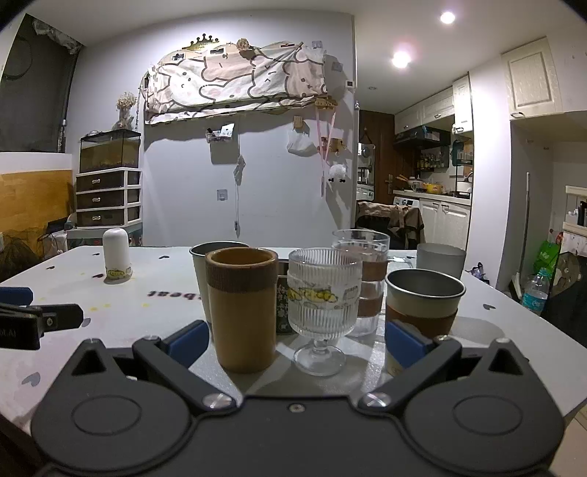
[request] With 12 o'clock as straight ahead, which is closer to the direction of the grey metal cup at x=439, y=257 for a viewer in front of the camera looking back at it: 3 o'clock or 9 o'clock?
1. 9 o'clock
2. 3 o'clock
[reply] 1.
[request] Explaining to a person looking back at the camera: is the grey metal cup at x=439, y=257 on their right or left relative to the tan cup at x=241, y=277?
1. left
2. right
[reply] 1.
